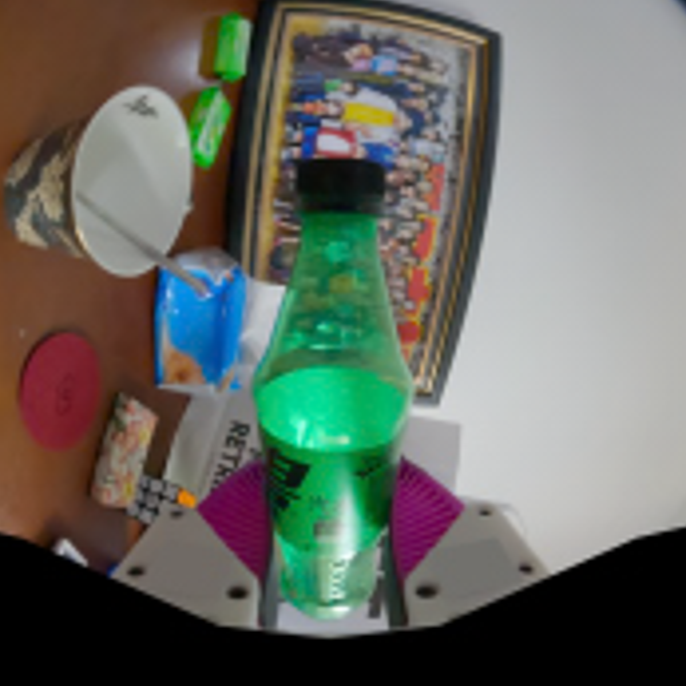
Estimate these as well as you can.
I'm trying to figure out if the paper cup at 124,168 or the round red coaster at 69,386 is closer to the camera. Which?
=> The paper cup sits closer.
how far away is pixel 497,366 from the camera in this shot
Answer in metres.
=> About 0.587 metres.
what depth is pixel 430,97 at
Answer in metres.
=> Depth: 0.377 metres.
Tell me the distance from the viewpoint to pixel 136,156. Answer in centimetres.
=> Depth: 14.8 centimetres.
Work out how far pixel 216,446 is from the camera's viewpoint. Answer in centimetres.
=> It's roughly 38.9 centimetres from the lens.
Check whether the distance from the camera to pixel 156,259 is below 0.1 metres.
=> No
